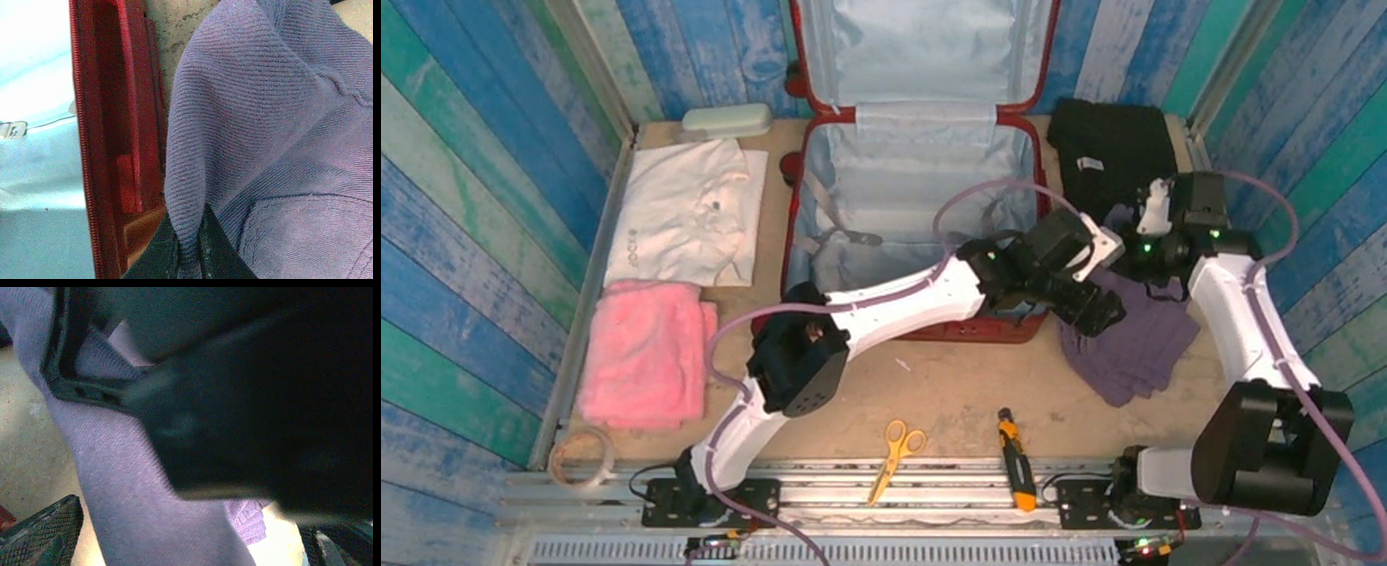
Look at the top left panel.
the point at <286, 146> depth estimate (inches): 5.4
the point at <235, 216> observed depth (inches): 5.9
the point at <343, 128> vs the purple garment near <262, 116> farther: point at <343, 128>
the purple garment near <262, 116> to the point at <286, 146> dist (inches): 1.5
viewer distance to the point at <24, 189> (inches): 13.9
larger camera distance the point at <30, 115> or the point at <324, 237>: point at <30, 115>
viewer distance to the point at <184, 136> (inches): 3.4
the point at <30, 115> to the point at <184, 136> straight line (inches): 14.9
